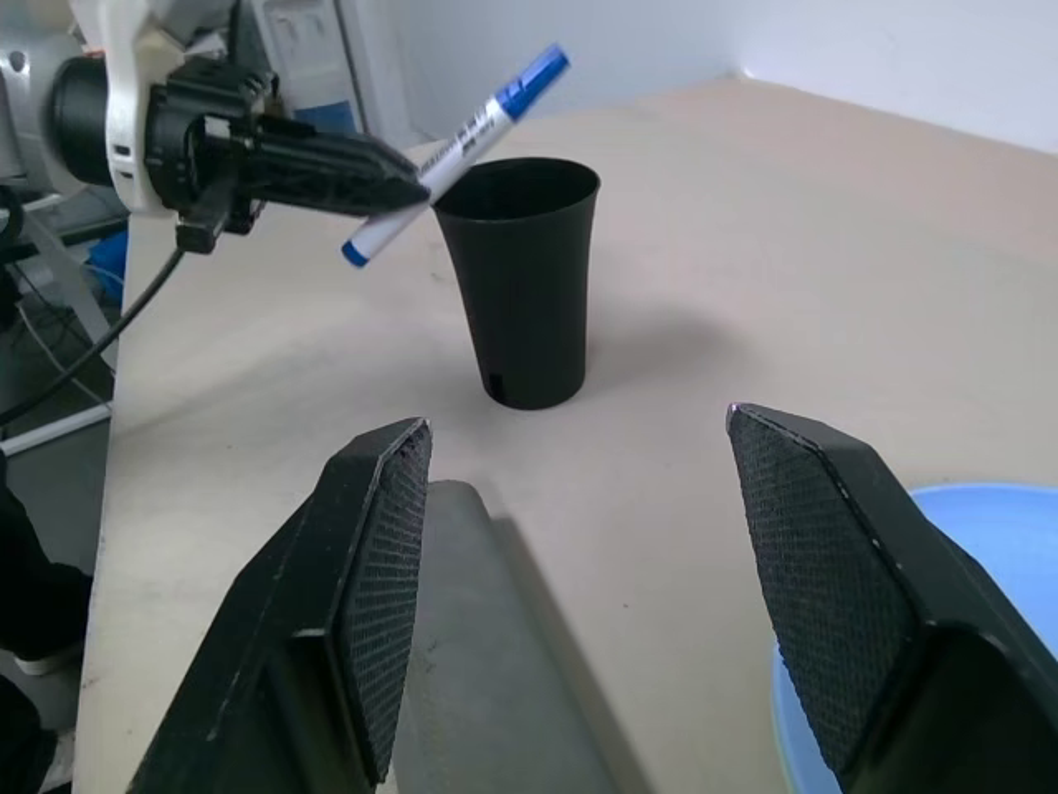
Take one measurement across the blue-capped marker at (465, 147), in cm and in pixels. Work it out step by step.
True size ≈ 12.5 cm
Opposite edges: (350, 261), (562, 52)
Size in the image = √((562 - 350)² + (261 - 52)²) = 298 px
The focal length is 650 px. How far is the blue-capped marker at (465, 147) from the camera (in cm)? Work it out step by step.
Depth = focal length · true size / size in the image = 650 · 12.5 / 298 = 27.3 cm
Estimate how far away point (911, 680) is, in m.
0.06
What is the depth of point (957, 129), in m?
0.61
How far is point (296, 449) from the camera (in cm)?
34.4
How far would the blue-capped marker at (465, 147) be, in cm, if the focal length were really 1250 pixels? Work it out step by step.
Depth = focal length · true size / size in the image = 1250 · 12.5 / 298 = 52.4 cm
